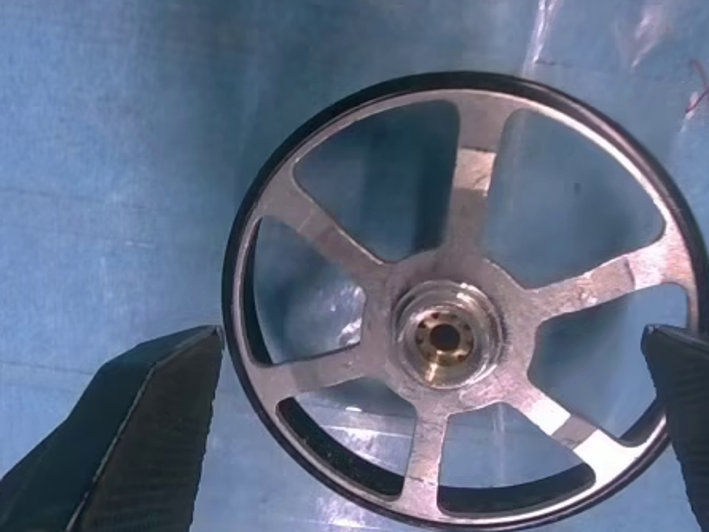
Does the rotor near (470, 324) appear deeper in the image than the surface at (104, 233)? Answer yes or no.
No.

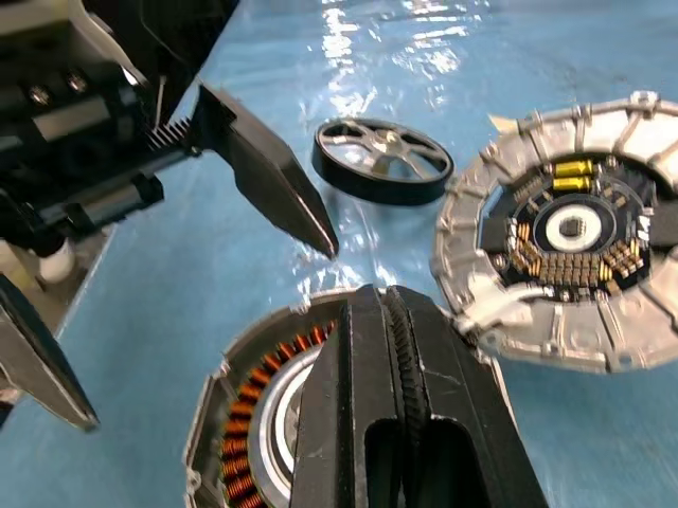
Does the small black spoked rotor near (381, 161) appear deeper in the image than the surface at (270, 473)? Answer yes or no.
Yes.

